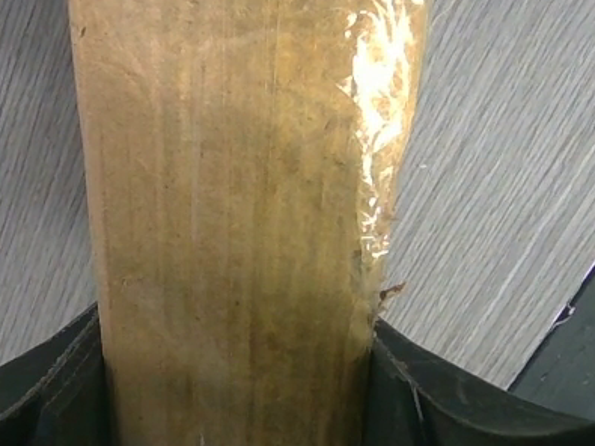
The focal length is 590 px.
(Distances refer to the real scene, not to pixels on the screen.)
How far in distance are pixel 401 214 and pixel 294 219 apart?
0.119 meters

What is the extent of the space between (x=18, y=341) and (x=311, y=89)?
0.157 metres

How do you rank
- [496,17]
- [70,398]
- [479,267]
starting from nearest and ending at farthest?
[70,398] → [496,17] → [479,267]

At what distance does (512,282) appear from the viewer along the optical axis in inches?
8.86

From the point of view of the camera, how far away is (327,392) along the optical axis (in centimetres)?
10.2

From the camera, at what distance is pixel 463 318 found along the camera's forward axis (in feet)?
0.743

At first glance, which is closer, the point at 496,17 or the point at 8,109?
the point at 8,109

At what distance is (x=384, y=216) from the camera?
9.6cm

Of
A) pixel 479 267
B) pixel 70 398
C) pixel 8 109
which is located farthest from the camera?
pixel 479 267

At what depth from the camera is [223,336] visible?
98mm

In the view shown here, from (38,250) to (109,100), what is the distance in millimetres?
116

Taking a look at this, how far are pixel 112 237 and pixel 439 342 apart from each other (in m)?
0.164

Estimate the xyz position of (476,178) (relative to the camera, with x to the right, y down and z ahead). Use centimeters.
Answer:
(6.0, -1.5, 20.7)

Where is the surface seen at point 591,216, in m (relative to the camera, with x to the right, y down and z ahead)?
(0.105, -0.002, 0.221)

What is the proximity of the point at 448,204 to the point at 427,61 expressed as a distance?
0.049m

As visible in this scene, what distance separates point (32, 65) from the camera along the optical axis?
6.51 inches

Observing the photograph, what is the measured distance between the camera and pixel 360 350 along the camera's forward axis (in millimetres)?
102

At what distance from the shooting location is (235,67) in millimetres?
84

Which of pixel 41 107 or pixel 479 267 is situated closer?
pixel 41 107

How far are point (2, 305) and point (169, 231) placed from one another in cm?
12.5

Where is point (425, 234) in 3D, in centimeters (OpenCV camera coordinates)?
(4.4, 0.4, 21.1)

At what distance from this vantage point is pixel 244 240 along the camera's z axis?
3.69 inches

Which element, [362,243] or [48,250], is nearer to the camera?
[362,243]
